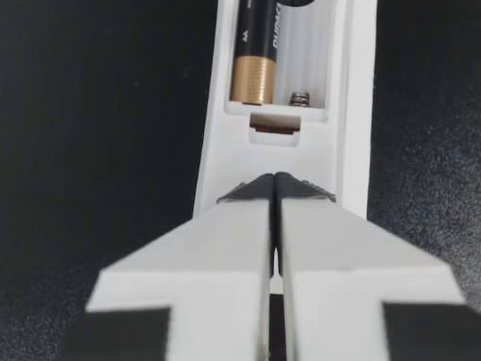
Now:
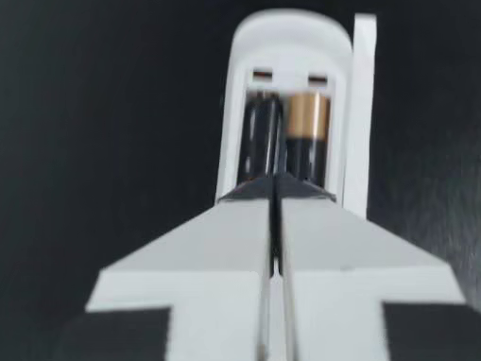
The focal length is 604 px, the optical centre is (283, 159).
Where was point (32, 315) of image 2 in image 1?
[20, 205]
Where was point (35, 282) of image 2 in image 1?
[22, 171]
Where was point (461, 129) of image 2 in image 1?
[475, 7]
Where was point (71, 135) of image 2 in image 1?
[56, 17]
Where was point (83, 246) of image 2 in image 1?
[72, 133]
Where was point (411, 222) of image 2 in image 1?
[422, 105]
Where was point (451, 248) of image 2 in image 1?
[464, 131]
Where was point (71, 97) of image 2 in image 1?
out of view
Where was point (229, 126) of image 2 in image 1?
out of view
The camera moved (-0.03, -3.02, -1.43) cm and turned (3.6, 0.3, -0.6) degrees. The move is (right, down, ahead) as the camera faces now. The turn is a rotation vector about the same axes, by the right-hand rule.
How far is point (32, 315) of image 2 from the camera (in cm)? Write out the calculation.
Match in image 1: (20, 205)
Lens distortion: small
Corrected for the turn = (20, 205) rotated by (-3.6, -0.3, 0.6) degrees = (14, 241)
Disparity in y = 241 - 315 = -74 px
Pixels from centre = 241 - 159 = 82 px
Depth = (focal length · move down - pixels from centre · move ahead) / disparity = (604 · (-3.02) - 82 · (-1.43)) / (-74) = (-1824.08 - (-117.26)) / (-74) = -1706.82 / (-74) = 23.1 cm
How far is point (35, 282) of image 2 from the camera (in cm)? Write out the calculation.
Match in image 1: (22, 171)
Lens distortion: small
Corrected for the turn = (22, 171) rotated by (-3.6, -0.3, 0.6) degrees = (17, 206)
Disparity in y = 206 - 282 = -76 px
Pixels from centre = 206 - 159 = 47 px
Depth = (focal length · move down - pixels from centre · move ahead) / disparity = (604 · (-3.02) - 47 · (-1.43)) / (-76) = (-1824.08 - (-67.21)) / (-76) = -1756.87 / (-76) = 23.1 cm
